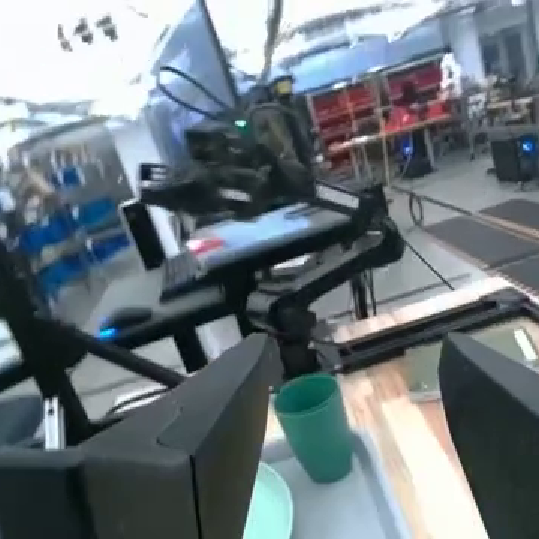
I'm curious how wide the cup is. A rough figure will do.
69 mm
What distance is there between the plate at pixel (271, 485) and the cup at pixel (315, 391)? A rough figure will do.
117 mm
